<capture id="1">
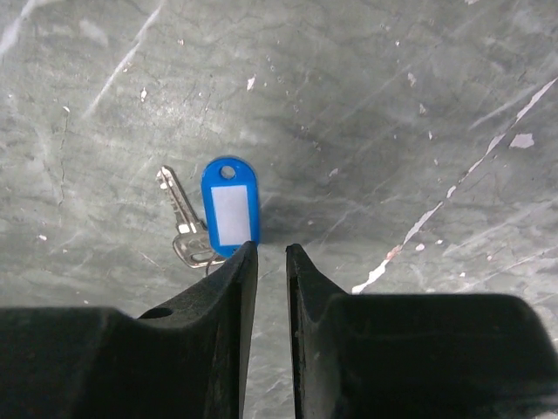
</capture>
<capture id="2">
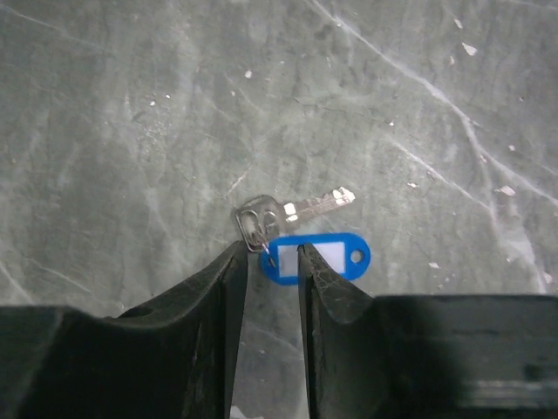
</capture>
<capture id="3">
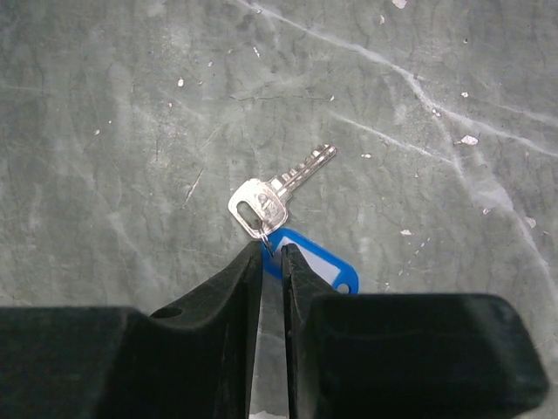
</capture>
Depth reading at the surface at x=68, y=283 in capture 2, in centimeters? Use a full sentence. The camera is 15.2 cm from the surface at x=68, y=283 in capture 2.
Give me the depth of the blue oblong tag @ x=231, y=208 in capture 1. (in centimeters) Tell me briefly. It's 14.6 cm away.
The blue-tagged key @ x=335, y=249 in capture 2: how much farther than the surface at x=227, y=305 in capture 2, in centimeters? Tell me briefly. 5.5 cm, approximately.
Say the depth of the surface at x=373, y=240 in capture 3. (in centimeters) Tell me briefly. It's about 15.3 cm away.
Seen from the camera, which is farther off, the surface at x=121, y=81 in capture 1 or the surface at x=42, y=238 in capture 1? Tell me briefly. the surface at x=42, y=238 in capture 1
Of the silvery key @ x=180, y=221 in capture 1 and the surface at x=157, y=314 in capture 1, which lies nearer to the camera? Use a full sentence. The surface at x=157, y=314 in capture 1 is closer to the camera.
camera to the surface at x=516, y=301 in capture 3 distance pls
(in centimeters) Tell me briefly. Looks like 15.2 cm.
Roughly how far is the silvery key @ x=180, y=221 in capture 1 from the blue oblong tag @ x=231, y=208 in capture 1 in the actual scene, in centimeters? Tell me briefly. Just about 2.5 cm.
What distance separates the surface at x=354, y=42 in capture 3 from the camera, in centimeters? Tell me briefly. Close to 15.0 cm.
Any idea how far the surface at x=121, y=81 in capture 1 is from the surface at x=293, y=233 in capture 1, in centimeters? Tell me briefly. roughly 9.1 cm
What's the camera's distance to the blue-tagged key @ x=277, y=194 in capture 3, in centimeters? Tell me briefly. 15.4 cm from the camera.
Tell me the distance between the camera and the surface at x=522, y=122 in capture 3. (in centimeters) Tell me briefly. Somewhere near 14.9 cm.
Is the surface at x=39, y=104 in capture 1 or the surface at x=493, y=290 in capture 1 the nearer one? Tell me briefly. The surface at x=39, y=104 in capture 1 is in front.
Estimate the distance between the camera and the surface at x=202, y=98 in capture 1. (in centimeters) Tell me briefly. Looks like 12.2 cm.
